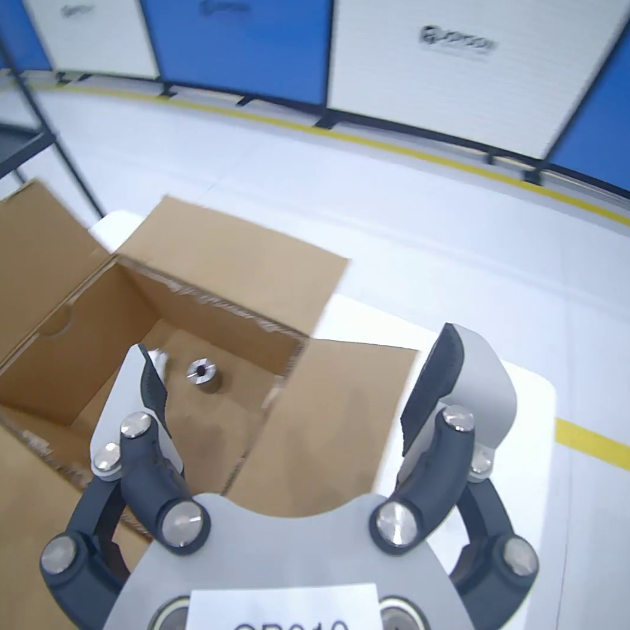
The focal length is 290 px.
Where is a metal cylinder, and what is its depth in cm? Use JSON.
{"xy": [204, 374], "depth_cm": 41.9}
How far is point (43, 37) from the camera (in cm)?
231.9
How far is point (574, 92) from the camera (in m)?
1.456
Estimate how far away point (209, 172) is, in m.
1.767
